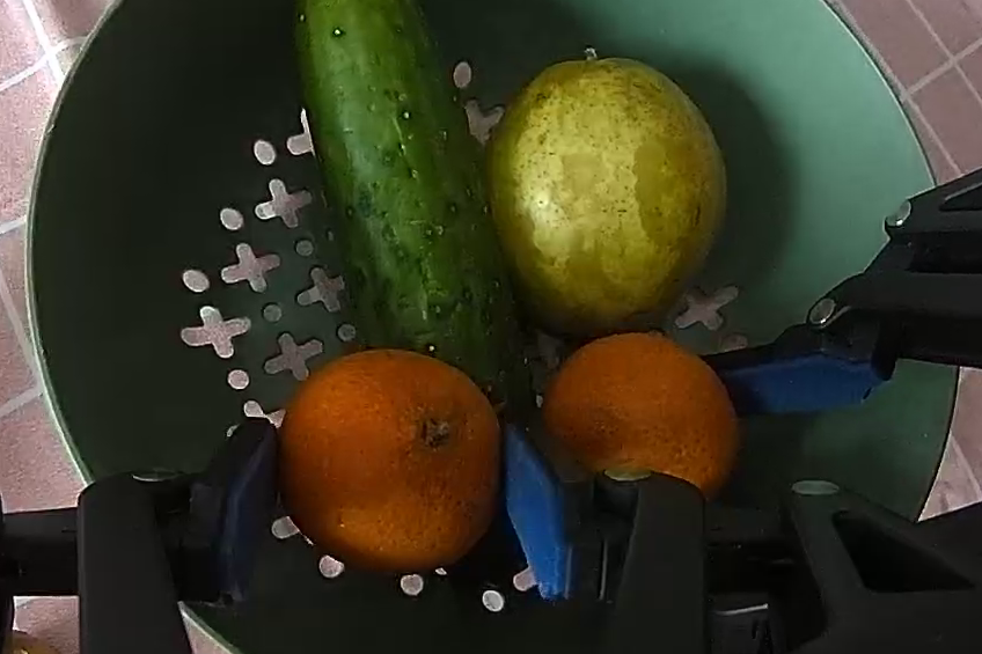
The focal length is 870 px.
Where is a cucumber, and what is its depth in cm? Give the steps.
Position in the image: (397, 158)
Endpoints: (327, 203), (482, 168)
Span in the image = sqrt((482 - 327)^2 + (203 - 168)^2) = 159 px
Real span: about 3.5 cm
Depth = focal length * real span / span in the image = 870 * 3.5 / 159 = 19.2 cm
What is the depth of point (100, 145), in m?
0.166
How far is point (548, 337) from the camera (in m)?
0.215
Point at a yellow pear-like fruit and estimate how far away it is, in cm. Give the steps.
Position in the image: (610, 195)
Endpoints: (585, 59), (632, 326)
Span in the image = sqrt((632 - 585)^2 + (326 - 59)^2) = 271 px
Real span: about 6.3 cm
Depth = focal length * real span / span in the image = 870 * 6.3 / 271 = 20.2 cm
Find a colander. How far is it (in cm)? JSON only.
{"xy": [185, 293], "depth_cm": 21.1}
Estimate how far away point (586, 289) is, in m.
0.194
